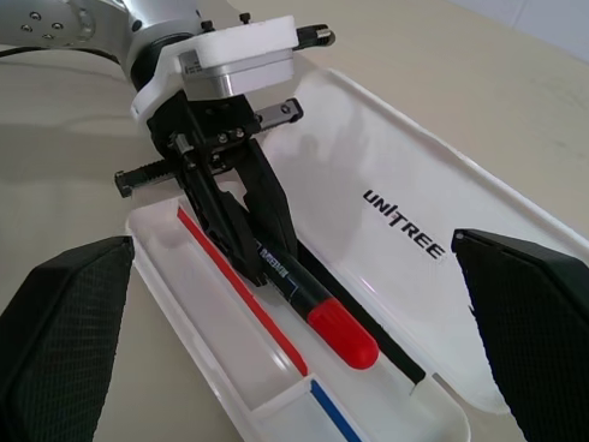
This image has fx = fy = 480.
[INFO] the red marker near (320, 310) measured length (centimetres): 8
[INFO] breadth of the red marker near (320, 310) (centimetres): 2
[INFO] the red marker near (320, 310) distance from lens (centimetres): 24
